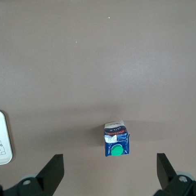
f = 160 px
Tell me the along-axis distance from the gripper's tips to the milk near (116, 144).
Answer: Roughly 0.264 m
